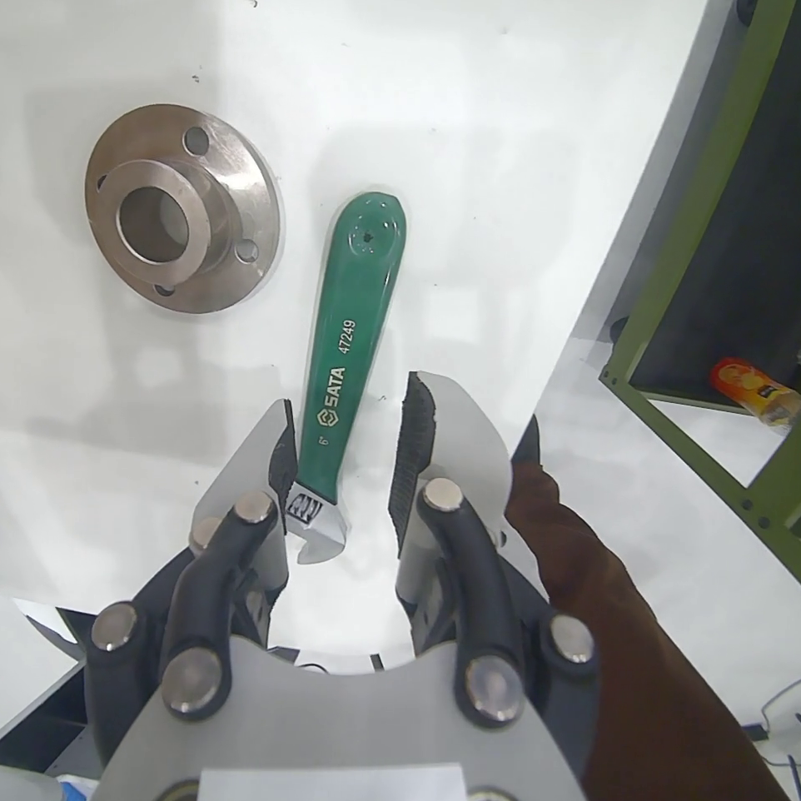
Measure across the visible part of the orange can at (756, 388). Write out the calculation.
True size: about 6.3 cm
Edge pixels: (744, 409), (766, 373)
Apparent size = sqrt((766 - 744)^2 + (409 - 373)^2) = 42 px
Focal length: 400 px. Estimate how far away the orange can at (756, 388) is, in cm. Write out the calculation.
Distance from the camera = focal length * true size / apparent size = 400 * 6.3 / 42 = 60.0 cm
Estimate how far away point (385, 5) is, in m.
0.09
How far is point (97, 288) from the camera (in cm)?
13.3
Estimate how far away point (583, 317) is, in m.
0.72
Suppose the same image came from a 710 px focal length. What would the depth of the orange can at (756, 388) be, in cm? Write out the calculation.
Distance from the camera = focal length * true size / apparent size = 710 * 6.3 / 42 = 106.5 cm
